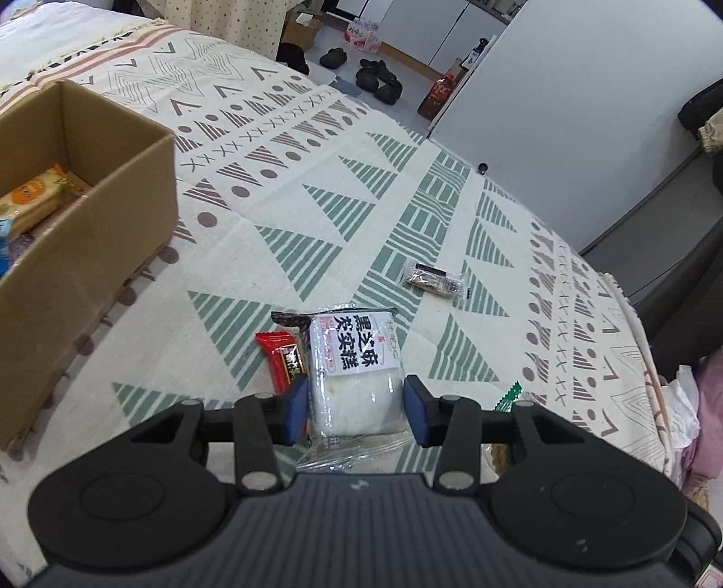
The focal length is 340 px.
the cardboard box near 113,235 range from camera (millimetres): 138
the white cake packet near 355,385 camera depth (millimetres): 137
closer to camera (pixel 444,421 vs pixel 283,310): pixel 444,421
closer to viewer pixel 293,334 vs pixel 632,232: pixel 293,334
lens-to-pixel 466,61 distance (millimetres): 1223
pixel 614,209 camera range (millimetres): 1133
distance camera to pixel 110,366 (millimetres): 161
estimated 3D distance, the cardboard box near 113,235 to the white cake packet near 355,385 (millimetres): 142
